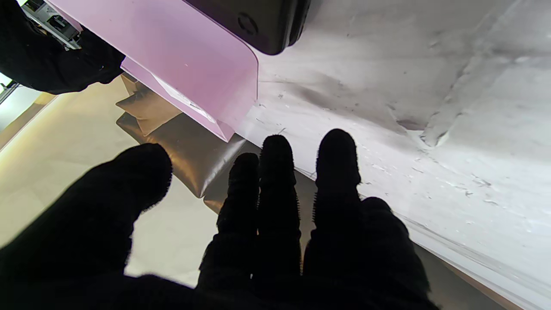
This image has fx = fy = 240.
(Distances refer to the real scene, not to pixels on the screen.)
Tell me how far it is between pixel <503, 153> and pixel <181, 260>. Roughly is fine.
54 cm
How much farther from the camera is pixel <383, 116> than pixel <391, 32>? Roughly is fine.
5 cm
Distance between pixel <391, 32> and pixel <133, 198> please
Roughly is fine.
11 cm
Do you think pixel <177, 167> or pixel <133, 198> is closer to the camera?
pixel <133, 198>
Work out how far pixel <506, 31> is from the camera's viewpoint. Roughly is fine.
7 cm
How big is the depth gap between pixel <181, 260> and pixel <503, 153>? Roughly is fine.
39 cm
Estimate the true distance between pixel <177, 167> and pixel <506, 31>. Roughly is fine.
62 cm
